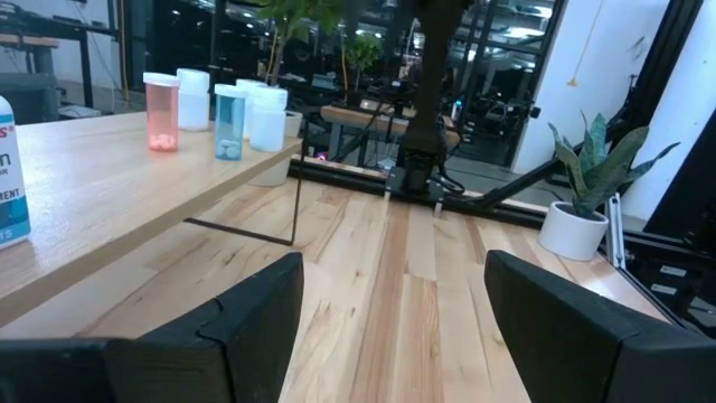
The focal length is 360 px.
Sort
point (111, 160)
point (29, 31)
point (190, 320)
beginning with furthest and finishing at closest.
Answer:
point (29, 31) → point (111, 160) → point (190, 320)

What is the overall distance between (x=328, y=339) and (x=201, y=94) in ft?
0.94

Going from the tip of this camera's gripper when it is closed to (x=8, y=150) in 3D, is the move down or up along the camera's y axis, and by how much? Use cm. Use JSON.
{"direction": "up", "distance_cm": 4.0}

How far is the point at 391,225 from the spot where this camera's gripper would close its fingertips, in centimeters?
52.4

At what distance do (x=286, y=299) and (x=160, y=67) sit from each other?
433.7 centimetres

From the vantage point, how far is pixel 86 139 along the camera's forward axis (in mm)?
303

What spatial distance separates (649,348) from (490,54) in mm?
4034

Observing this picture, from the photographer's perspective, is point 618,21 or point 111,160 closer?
point 111,160

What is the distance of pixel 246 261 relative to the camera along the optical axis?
0.45m

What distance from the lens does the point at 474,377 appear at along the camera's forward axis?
0.33 metres

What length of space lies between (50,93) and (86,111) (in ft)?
1.98

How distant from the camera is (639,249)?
727mm

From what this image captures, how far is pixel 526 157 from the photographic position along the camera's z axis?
12.611 ft

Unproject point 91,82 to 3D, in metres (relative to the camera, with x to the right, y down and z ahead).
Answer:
(-2.506, -1.140, 3.321)

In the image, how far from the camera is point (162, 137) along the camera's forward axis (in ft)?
1.00

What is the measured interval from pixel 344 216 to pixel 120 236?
1.531 feet

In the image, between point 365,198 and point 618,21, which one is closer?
point 365,198

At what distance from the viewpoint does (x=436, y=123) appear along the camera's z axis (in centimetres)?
67.8

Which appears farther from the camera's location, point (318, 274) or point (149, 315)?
point (318, 274)

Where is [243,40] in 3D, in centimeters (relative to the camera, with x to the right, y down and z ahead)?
(-122.7, -170.7, 374.1)

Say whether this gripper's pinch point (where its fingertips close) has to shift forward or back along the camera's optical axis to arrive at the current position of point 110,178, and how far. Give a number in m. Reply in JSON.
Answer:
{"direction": "forward", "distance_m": 0.126}

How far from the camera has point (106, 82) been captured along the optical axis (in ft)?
11.20

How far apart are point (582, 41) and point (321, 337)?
14.146ft

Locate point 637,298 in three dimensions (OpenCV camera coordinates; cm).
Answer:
(41.1, 13.9, 53.4)

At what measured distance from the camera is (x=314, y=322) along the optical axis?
36.4 centimetres

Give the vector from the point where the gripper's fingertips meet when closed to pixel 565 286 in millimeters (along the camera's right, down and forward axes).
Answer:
(35, -1, -30)

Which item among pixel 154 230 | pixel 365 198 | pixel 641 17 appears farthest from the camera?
pixel 641 17
